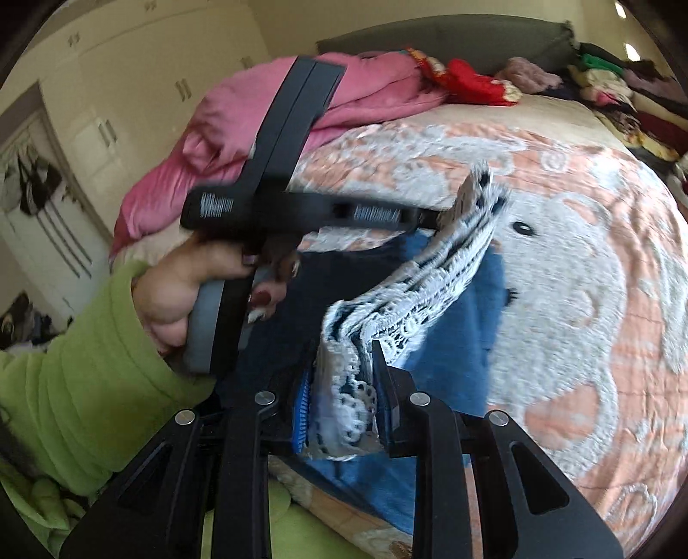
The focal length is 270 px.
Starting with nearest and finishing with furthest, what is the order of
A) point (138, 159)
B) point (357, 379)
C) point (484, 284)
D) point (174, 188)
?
1. point (357, 379)
2. point (484, 284)
3. point (174, 188)
4. point (138, 159)

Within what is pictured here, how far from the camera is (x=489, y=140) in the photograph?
439 mm

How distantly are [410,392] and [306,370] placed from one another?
0.126 feet

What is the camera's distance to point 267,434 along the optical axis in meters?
0.064

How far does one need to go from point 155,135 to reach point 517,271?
248.0cm

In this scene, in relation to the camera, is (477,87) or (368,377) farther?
(477,87)

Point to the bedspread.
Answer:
[581, 301]

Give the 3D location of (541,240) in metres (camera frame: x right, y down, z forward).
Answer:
(0.224, -0.048, 0.231)

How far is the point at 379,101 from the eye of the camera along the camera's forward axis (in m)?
0.719

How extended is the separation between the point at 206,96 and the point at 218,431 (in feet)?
2.674

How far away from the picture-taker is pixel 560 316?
16.7 cm

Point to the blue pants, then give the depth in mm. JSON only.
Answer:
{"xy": [456, 327], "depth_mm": 177}

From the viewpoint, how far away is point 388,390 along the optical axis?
0.267ft

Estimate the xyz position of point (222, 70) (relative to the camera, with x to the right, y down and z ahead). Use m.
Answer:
(-1.119, -2.004, 1.690)

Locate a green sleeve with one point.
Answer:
[73, 379]

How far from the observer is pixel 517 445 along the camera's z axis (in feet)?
0.169

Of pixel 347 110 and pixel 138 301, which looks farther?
pixel 347 110

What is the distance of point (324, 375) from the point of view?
0.093 metres

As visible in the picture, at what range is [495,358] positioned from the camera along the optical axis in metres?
0.172

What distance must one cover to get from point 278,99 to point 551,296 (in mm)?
253
